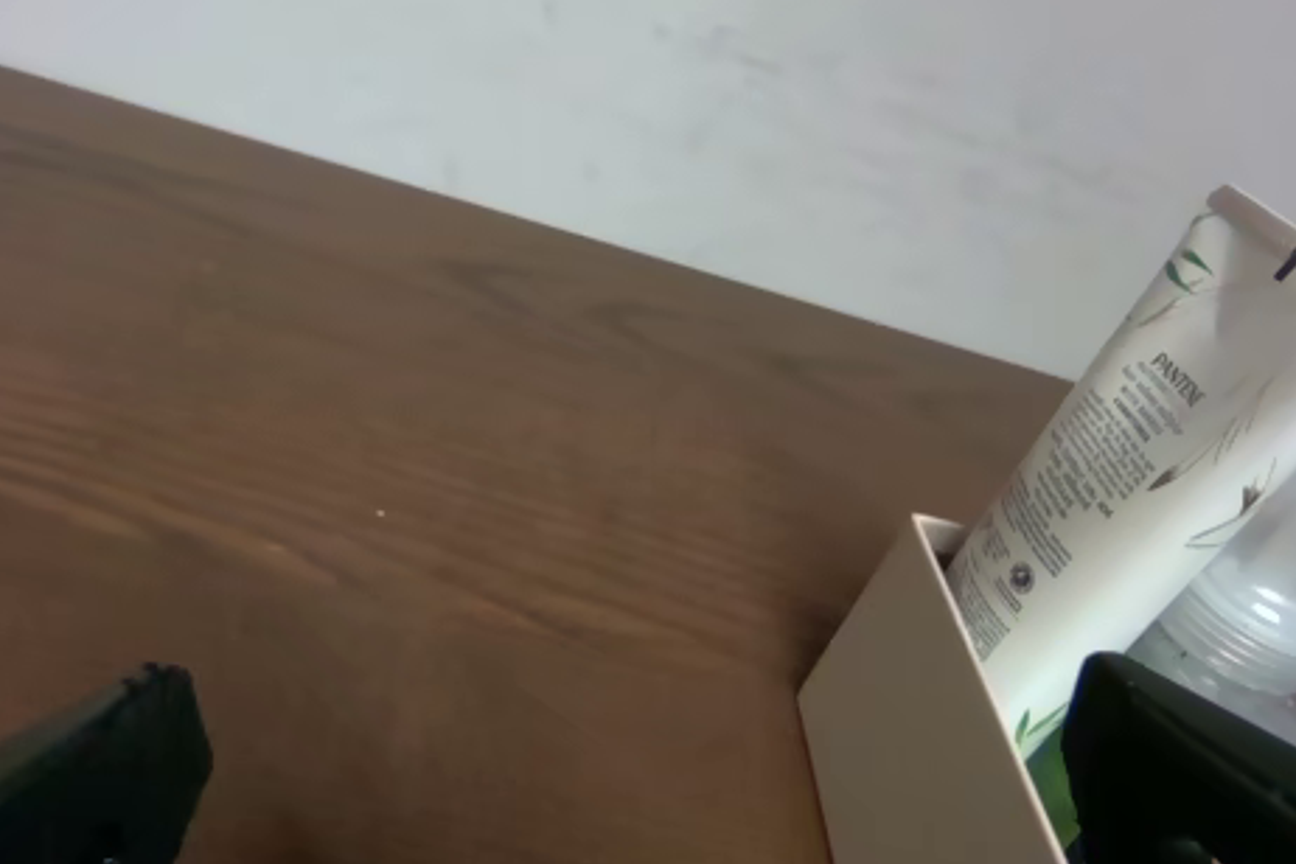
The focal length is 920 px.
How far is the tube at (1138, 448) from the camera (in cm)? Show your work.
Actual size ≈ 5.1 cm
Endpoints: (1076, 390), (1229, 533)
Apparent size = sqrt((1229 - 1076)^2 + (533 - 390)^2) = 209 px
Distance = focal length * actual size / apparent size = 920 * 5.1 / 209 = 22.4 cm
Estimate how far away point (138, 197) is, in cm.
49.1
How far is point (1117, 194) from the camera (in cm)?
60.5
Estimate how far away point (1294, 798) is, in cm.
6.5
